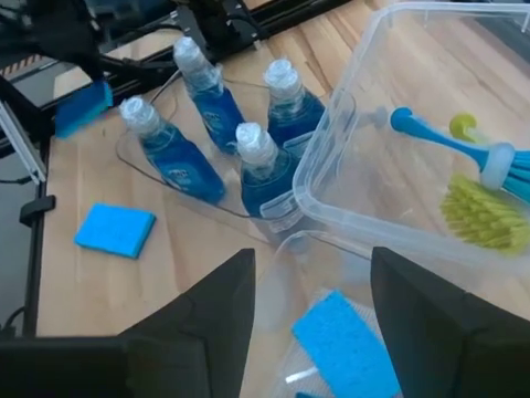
Is the gripper to the left of the blue brush located at (529, 171) in the image? Answer yes or no.
yes
How much reach is still needed along the approach axis to get level with the blue sponge located at (347, 353) in centimetres?
16.4 cm more.
How far do I shift left or right to line up with the blue sponge located at (347, 353) in centimetres?
5.0 cm to the right or so.
What distance along the pointing axis separates the jaws from the blue brush located at (529, 171) in centimetres?
Around 12.1 cm forward.
